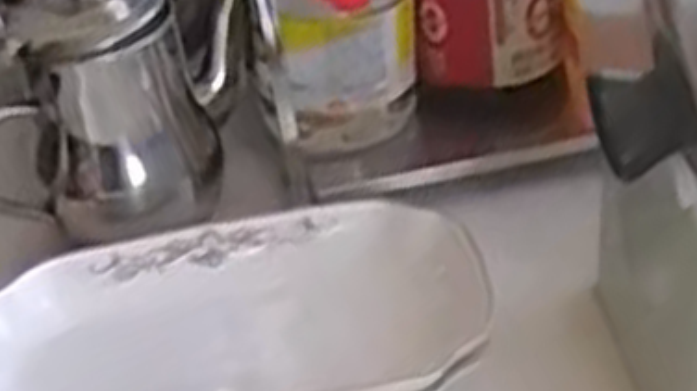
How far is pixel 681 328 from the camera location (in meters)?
0.682

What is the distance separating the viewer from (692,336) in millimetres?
670

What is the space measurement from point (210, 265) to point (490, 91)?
218 millimetres

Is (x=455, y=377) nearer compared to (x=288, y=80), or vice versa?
(x=455, y=377)

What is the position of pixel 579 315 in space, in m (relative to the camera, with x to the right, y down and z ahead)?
(0.122, 0.064, 0.760)

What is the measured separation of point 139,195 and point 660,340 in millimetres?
335

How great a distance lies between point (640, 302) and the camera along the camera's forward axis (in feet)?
2.386

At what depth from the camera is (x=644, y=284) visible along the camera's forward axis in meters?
0.720

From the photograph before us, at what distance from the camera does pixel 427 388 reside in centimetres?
71.0

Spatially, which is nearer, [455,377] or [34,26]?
[455,377]

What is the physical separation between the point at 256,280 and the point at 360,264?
0.060 m

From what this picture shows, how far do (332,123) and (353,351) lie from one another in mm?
157

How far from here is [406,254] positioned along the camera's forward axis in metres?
0.808

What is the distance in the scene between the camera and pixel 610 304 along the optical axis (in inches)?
30.00

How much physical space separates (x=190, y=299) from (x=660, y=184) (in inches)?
10.83

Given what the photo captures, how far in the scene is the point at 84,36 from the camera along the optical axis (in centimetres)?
81.5

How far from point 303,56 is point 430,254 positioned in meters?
0.141

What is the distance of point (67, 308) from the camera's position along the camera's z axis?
0.811m

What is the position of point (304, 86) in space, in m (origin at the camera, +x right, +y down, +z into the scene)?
(-0.026, -0.065, 0.860)

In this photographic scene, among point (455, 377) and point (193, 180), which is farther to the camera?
point (193, 180)

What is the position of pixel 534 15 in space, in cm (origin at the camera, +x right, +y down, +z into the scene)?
(11.4, -10.9, 88.2)
